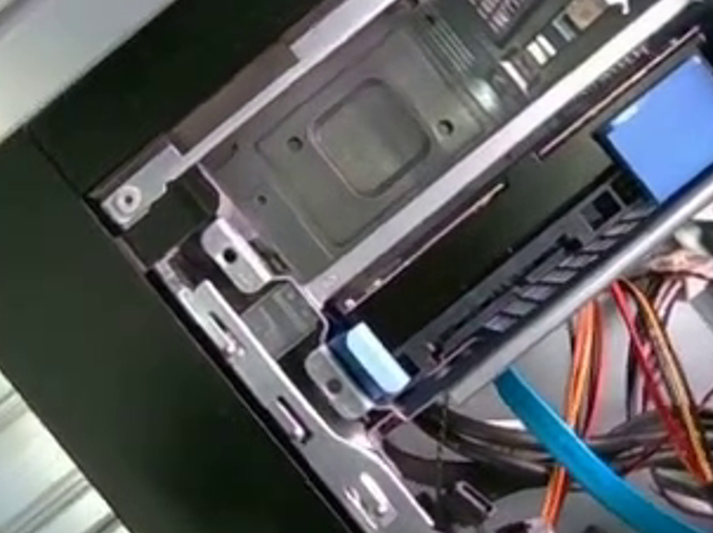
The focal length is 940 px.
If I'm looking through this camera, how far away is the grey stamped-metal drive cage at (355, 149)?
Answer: 14.1 in
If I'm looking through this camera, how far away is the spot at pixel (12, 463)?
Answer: 14.0 in
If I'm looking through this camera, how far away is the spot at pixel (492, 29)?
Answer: 13.5 in
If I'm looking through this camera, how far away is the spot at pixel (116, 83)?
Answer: 7.2 in
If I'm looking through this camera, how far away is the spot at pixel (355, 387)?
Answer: 8.0 in
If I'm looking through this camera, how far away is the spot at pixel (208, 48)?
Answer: 7.3 in
